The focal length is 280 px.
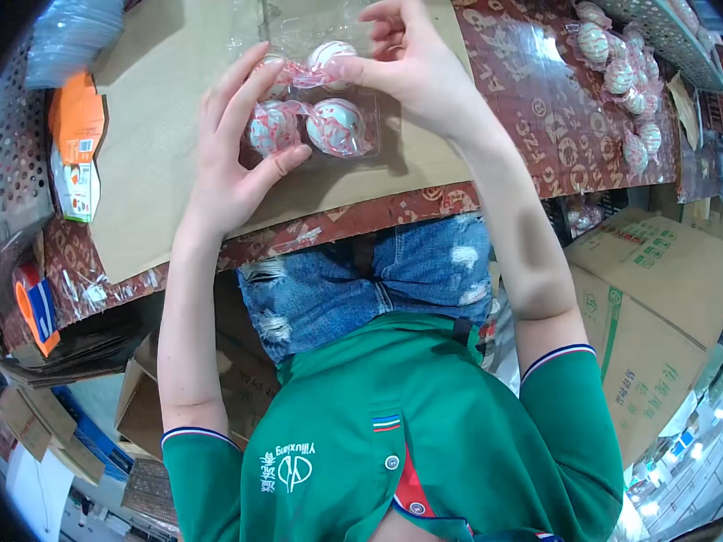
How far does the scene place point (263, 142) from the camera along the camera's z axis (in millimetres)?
172

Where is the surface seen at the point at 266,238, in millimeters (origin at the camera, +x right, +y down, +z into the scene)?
(-96, -32, 269)

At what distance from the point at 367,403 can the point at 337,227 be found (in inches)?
6.56

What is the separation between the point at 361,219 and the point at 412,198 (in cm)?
5.5

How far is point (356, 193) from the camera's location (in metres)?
0.257

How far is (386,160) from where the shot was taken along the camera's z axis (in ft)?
0.806

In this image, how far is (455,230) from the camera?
0.307 m

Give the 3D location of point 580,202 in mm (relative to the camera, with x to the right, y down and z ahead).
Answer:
(631, -207, 606)

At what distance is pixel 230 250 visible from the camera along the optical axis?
0.888ft

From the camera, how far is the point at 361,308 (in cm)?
33.9

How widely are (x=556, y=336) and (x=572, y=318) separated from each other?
0.026 m

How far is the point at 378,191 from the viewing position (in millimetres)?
256

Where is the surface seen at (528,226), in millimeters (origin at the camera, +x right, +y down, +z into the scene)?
(138, -38, 200)

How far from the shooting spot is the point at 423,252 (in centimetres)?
34.2

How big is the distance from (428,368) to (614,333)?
46.6 cm

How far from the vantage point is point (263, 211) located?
0.253 metres

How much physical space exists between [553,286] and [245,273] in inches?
13.11
